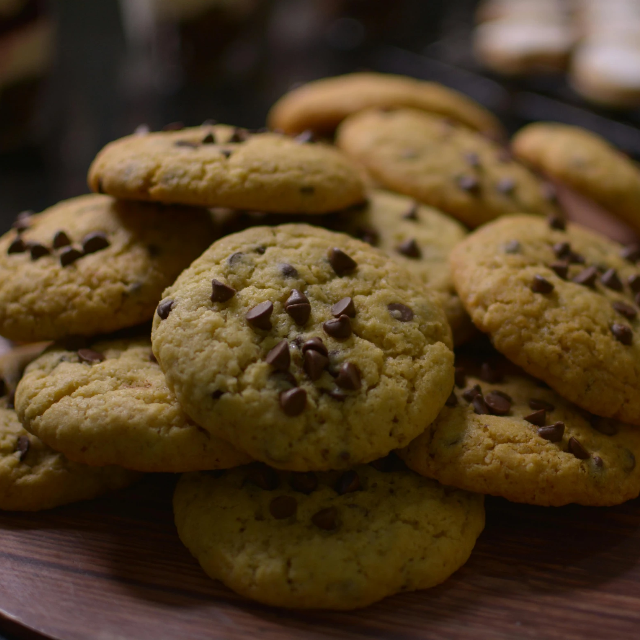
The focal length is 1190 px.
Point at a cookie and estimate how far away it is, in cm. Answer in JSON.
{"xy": [326, 533], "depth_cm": 26.9}
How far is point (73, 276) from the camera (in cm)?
29.8
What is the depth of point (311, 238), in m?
0.302
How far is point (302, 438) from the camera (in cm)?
26.2
